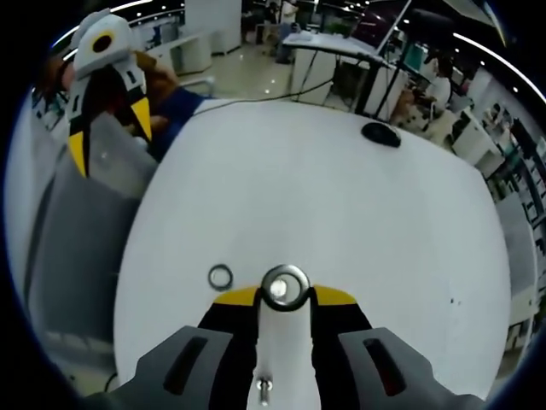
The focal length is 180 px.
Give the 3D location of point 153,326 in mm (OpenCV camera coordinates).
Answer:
(-173, 163, 160)

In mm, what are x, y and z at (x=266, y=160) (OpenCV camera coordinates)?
(-23, -82, 306)

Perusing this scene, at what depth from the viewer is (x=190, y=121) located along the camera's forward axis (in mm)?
357

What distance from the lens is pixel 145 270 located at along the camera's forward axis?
0.648 feet

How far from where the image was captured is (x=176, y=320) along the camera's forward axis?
0.563 feet

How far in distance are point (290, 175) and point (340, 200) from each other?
9.1cm

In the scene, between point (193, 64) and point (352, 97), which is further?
point (193, 64)

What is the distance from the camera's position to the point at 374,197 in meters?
0.285

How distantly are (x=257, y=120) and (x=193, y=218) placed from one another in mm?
249

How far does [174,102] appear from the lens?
2.011 ft

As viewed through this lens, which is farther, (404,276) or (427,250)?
(427,250)

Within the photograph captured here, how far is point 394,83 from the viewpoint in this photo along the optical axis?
121.7 cm

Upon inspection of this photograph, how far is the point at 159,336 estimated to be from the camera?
0.154 m

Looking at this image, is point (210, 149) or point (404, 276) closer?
point (404, 276)

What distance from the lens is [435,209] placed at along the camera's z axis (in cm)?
28.6

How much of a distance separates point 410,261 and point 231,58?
399.0 cm

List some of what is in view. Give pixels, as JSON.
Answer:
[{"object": "washer", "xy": [284, 286]}]

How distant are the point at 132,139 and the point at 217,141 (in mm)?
175
